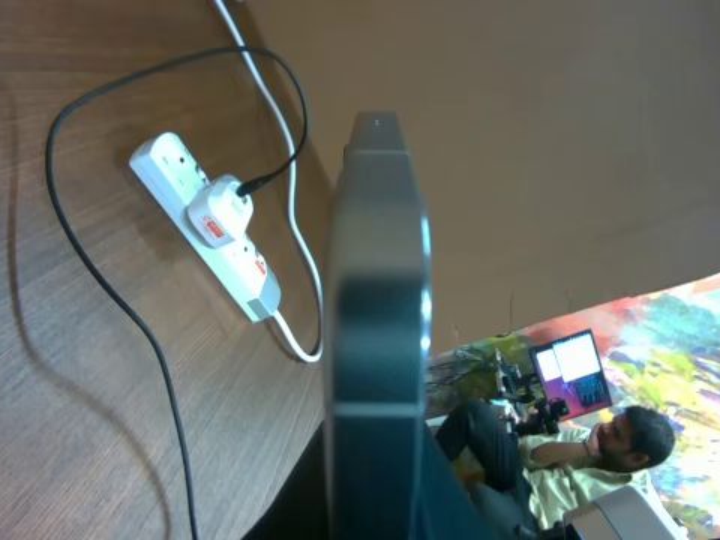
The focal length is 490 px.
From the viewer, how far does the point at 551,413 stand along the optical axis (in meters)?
2.094

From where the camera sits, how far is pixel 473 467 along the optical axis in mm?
1821

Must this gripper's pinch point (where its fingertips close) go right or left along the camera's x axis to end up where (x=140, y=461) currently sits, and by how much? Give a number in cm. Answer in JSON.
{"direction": "left", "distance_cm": 15.4}

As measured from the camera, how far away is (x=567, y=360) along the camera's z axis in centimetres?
253.5

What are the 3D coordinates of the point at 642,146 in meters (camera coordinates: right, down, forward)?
(0.465, -0.203, 0.781)

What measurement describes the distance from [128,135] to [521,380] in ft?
7.926

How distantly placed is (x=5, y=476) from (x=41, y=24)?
12.81 inches

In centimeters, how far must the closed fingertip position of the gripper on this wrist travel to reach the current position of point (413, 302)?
5.1

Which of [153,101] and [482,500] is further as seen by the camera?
[482,500]

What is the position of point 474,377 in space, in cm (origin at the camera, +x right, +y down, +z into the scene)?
(60.2, 56.2, 252.7)

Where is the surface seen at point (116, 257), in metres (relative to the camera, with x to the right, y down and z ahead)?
(-0.187, -0.010, 0.377)

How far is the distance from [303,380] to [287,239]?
190 mm

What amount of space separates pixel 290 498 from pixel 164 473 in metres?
0.343

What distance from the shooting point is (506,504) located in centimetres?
157.0

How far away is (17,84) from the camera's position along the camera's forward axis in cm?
34.1

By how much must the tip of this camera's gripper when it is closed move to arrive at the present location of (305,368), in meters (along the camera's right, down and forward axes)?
(-0.068, 0.086, 0.500)

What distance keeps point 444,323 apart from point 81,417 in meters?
0.762

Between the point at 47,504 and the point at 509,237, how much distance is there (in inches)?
30.55

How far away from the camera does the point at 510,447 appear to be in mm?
1896

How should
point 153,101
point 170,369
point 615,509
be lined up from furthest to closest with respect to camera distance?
point 153,101, point 170,369, point 615,509

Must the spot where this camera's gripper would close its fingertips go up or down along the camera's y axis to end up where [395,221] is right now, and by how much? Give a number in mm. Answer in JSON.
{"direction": "up", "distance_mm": 40}

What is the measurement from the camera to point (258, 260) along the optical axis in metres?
0.524

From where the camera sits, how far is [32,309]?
0.991ft

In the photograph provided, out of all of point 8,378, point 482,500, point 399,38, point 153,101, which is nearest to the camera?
point 8,378

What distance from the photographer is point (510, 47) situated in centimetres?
74.3

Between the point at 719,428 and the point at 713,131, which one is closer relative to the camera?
the point at 713,131

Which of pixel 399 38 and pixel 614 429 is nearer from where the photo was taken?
pixel 399 38
